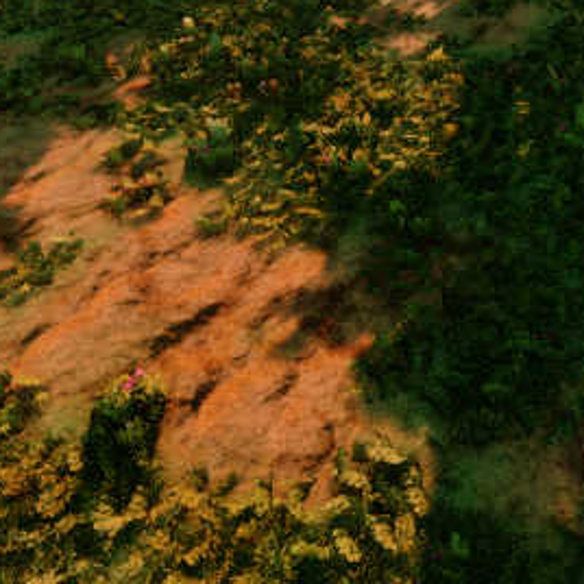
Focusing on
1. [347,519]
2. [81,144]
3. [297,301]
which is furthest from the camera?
[81,144]

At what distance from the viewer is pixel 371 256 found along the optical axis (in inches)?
286

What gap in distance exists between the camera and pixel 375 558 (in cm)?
533

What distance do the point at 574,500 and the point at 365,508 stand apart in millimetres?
1541

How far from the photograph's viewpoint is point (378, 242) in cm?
751

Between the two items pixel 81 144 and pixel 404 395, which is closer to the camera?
pixel 404 395

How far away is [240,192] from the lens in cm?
860

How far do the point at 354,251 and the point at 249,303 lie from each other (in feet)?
3.94

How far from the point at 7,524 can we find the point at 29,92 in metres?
7.63

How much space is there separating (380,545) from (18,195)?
673cm

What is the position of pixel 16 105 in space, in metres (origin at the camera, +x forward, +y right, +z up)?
(11.55, -4.30, 3.04)

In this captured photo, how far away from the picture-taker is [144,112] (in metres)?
10.5

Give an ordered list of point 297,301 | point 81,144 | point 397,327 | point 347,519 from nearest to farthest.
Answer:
point 347,519 → point 397,327 → point 297,301 → point 81,144

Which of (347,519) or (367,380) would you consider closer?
(347,519)

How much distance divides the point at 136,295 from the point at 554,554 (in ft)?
15.7

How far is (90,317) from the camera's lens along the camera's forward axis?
7.80 m

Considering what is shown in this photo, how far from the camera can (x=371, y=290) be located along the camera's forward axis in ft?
23.0

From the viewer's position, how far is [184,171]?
30.4 feet

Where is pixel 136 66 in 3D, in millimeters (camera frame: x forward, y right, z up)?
(11979, -2633, 3896)

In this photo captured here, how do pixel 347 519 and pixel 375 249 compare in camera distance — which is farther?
pixel 375 249

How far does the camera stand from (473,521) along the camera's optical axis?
5.30 meters

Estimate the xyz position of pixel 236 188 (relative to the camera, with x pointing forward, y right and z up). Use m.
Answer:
(8.78, -0.66, 1.32)

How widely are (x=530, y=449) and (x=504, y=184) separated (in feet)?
10.4
